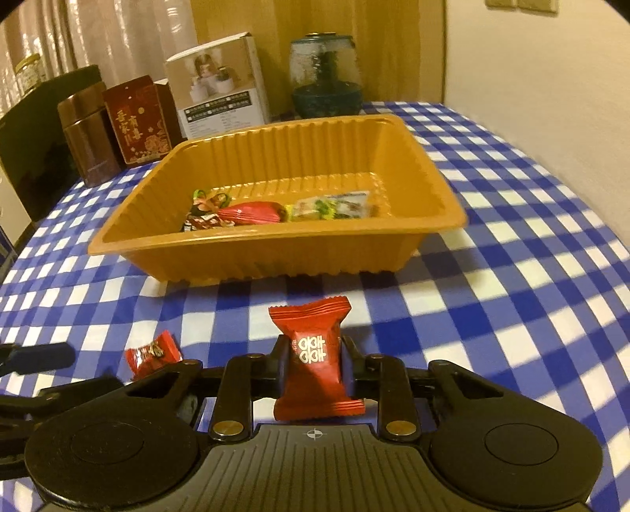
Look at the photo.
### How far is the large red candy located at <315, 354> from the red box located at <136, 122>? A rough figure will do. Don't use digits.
fifty-two centimetres

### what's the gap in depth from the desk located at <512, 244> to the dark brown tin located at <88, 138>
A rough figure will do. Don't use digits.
fifteen centimetres

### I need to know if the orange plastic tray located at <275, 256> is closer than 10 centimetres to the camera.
nope

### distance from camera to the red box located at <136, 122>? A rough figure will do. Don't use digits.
forty-one centimetres

